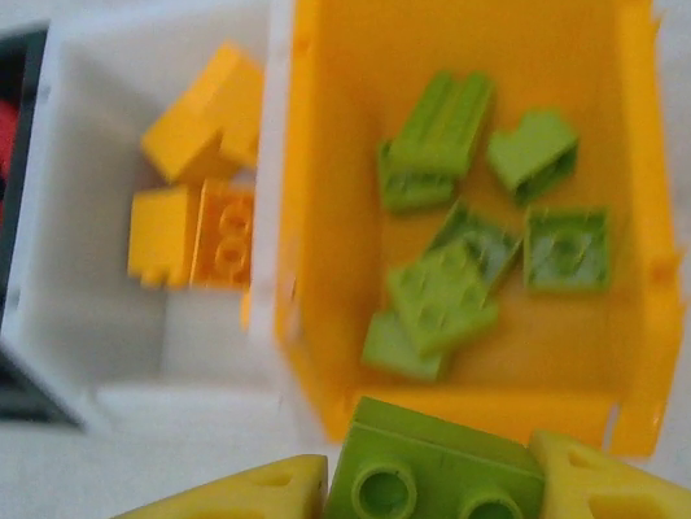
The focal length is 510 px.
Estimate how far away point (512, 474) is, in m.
0.07
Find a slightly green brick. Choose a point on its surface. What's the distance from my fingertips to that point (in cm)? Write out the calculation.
Where the fingertips would meet: pixel (417, 471), depth: about 9.3 cm
Slightly green brick: pixel (565, 241), depth: about 20.0 cm
Forward = object depth - fingertip depth = 20.0 - 9.3 = 10.7 cm
Right of the fingertips: about 6.0 cm
Down from the fingertips: about -5.0 cm
Total distance = sqrt(forward^2 + right^2 + down^2) = sqrt(10.7^2 + 6.0^2 + (-5.0)^2) = 13.2 cm
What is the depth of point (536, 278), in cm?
20.1
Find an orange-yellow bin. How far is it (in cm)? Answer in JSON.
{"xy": [560, 36], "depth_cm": 20.8}
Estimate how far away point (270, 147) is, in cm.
17.9
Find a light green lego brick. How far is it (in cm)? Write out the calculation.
Pixel: (438, 293)
Opposite edges: (421, 258), (463, 342)
Span in pixels = sqrt((463 - 421)^2 + (342 - 258)^2) = 94 px
Physical span: about 3.4 cm
Depth = focal length * physical span / span in pixels = 510 * 3.4 / 94 = 18.4 cm
